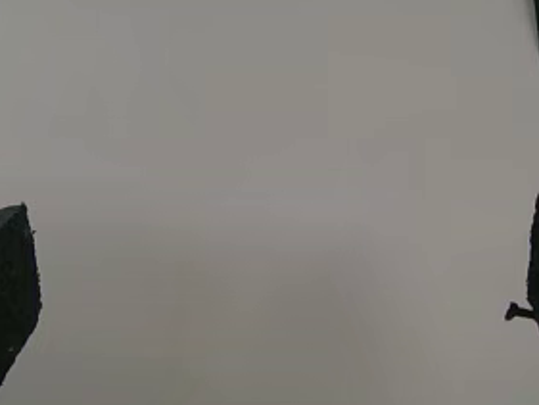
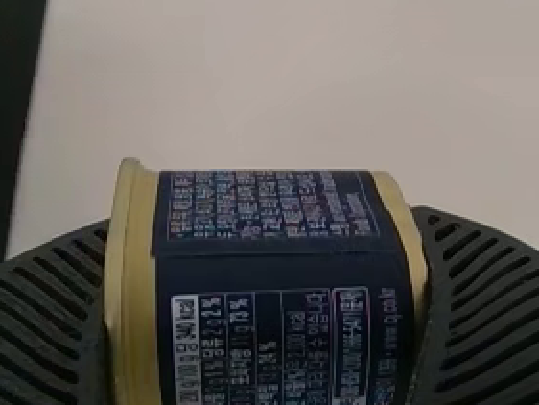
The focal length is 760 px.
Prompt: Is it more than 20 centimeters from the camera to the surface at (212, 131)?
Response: Yes

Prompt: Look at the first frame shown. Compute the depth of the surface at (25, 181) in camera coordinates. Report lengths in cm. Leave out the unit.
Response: 35.4

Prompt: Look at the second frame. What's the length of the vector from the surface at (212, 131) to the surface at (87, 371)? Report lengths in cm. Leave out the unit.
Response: 25.7

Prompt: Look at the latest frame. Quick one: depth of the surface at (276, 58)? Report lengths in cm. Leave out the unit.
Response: 36.4

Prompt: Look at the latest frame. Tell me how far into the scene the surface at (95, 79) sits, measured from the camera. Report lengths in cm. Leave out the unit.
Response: 33.3

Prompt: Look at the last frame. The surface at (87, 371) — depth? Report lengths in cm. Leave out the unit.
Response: 8.9

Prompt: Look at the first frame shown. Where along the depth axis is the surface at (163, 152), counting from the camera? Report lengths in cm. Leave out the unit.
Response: 36.0

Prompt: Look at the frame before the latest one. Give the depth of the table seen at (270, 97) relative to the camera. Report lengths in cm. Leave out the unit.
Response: 37.9

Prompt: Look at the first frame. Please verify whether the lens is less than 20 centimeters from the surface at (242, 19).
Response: No

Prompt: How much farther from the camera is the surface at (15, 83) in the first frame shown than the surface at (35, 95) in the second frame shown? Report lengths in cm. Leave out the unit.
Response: 7.3

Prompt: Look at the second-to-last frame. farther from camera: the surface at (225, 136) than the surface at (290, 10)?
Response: No

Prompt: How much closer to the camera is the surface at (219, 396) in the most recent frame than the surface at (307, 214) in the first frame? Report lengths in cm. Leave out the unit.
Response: 22.9

